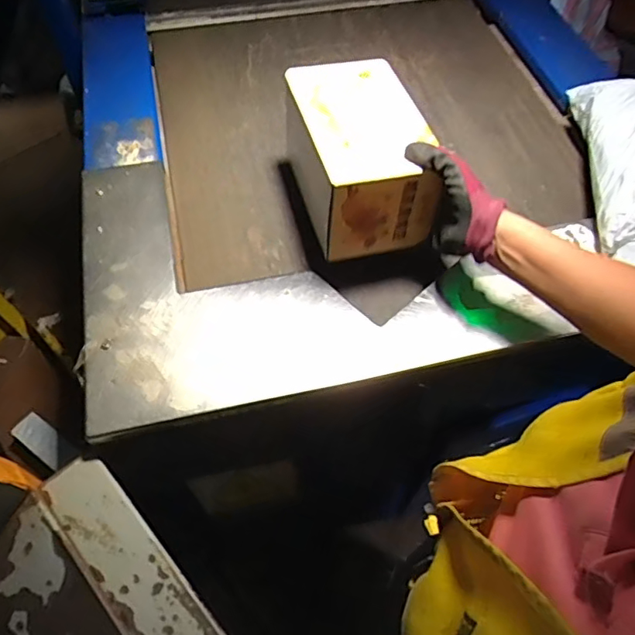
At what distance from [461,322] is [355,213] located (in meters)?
0.177

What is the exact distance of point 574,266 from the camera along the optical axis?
1.651ft

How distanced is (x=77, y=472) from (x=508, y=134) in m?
0.739

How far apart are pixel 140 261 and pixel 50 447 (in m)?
0.874

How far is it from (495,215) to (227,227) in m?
0.357

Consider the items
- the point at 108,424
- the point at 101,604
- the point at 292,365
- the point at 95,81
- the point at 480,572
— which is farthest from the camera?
the point at 95,81

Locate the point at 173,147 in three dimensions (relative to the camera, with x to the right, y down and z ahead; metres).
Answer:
(-0.218, -0.258, 0.817)

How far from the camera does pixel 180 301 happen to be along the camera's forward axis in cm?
62.6

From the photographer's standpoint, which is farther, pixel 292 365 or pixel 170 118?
pixel 170 118

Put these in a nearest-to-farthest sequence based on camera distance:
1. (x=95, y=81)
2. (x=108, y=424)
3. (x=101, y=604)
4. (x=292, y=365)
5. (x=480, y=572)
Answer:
(x=480, y=572) → (x=101, y=604) → (x=108, y=424) → (x=292, y=365) → (x=95, y=81)

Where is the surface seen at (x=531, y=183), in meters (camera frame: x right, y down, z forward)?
(0.289, -0.180, 0.727)

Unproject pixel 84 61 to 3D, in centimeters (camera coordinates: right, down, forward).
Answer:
(-37.8, -41.4, 87.2)

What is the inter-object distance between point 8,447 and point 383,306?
1.172 meters

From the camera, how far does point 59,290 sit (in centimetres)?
158.7

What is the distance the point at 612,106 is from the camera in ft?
2.282

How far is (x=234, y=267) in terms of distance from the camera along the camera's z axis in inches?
27.17

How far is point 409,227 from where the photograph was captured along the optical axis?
620mm

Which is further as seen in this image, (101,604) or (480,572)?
(101,604)

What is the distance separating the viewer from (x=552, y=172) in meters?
0.727

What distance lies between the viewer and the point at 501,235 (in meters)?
0.531

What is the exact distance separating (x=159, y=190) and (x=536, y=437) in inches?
22.53

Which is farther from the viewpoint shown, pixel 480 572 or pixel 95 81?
pixel 95 81

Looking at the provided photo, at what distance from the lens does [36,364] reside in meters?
1.457
